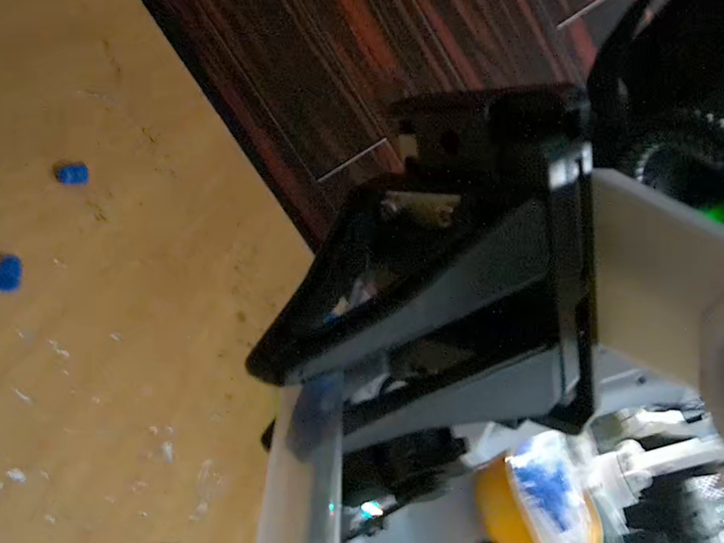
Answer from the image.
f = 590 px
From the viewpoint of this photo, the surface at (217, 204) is 0.641 meters away.
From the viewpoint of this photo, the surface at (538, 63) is 0.677 meters away.
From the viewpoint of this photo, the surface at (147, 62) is 0.618 meters away.
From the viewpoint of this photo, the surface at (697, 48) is 0.198 meters away.
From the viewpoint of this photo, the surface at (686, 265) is 0.147 meters away.
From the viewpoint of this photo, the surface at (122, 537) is 0.386 meters away.
